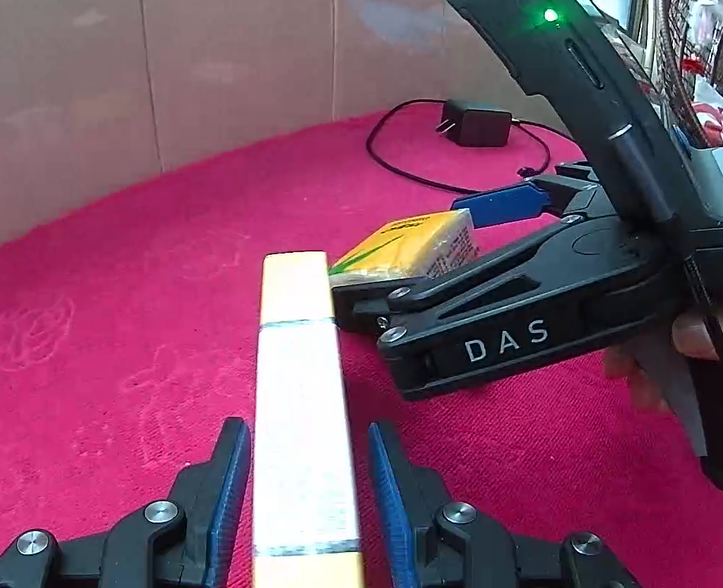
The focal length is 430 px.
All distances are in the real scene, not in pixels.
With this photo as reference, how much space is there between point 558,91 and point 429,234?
106 millimetres

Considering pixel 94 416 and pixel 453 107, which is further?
pixel 453 107

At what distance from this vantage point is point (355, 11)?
0.386 meters

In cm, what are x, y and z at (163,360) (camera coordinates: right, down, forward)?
(-8.7, 2.8, 17.6)

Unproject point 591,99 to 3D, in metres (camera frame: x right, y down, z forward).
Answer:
(0.056, -0.047, 0.086)

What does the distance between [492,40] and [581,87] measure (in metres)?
0.024

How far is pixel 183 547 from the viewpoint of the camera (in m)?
0.066

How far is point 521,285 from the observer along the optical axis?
10.9cm

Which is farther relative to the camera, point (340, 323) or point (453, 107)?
point (453, 107)

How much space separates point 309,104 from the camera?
1.336ft

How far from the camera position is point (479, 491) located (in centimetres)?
14.4

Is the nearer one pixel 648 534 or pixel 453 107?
pixel 648 534

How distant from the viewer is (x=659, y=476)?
15.0 cm

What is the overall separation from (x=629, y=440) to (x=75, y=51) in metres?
0.402

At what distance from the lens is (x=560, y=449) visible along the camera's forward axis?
16.0 cm

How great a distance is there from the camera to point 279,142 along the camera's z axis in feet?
1.260

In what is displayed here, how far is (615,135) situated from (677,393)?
90 millimetres

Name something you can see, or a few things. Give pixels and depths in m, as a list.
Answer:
- red cloth (87, 320): 0.189 m
